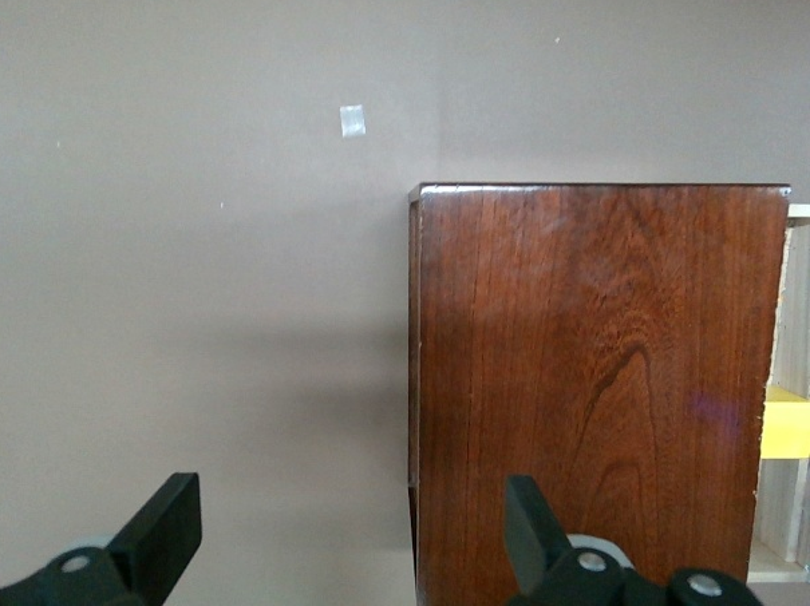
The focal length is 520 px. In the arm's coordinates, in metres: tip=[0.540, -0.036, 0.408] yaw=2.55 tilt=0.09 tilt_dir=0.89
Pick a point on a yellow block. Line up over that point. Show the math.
Yellow block: pixel (787, 411)
Going straight down, the gripper lands at: (379, 282)
Offset right in the picture ≈ 0.337 m
Offset up in the picture ≈ -0.088 m
Picture right, in the arm's axes = (cos(yaw), sin(yaw)) = (cos(2.55), sin(2.55)) = (-0.830, 0.558)
Picture up, in the arm's axes = (-sin(yaw), cos(yaw)) = (-0.558, -0.830)
Move = offset right × picture right + offset up × picture up = 0.337 × (-0.830, 0.558) + (-0.088) × (-0.558, -0.830) = (-0.231, 0.261) m
Target = tip + move = (0.540, -0.036) + (-0.231, 0.261) = (0.309, 0.225) m
Length of the move = √((-0.231)² + 0.261²) = 0.349 m
Lined up already (within 0.02 m)? 0.349 ≥ 0.02, so no
